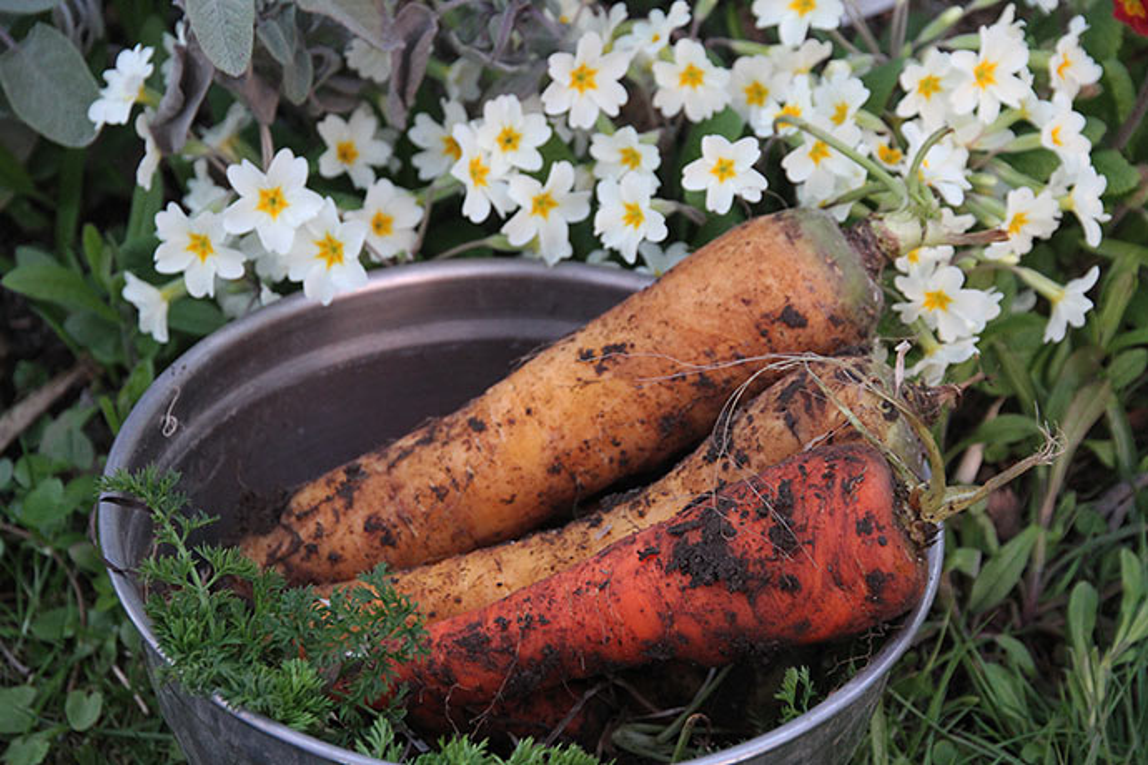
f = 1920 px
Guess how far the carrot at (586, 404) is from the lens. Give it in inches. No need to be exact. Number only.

22

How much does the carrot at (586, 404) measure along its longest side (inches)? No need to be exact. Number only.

8

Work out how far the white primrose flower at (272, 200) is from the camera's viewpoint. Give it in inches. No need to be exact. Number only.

22

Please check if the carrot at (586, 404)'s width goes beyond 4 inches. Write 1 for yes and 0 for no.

0

